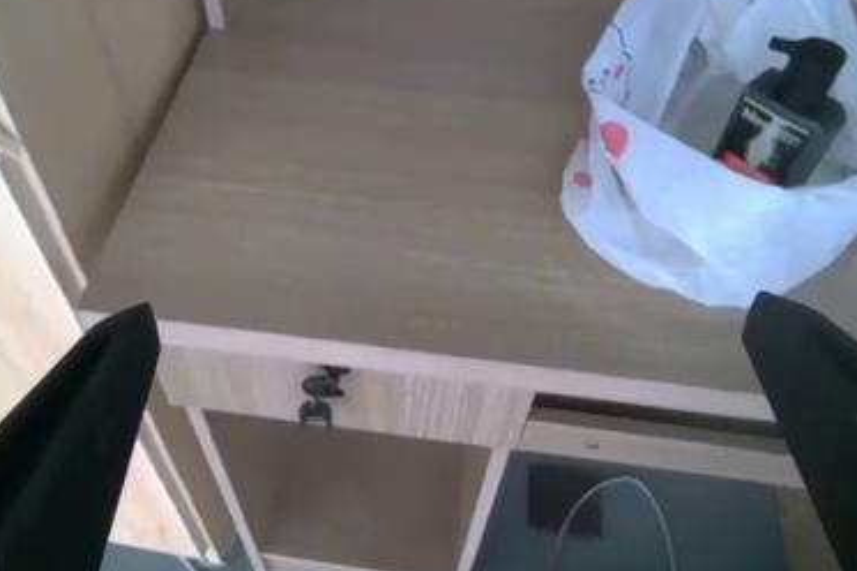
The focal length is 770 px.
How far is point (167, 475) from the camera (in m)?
0.85
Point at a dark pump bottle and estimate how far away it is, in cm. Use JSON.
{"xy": [784, 123], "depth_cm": 49.8}
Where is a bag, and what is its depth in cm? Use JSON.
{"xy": [713, 235], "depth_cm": 47.6}
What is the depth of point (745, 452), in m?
0.58
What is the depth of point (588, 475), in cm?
124.2
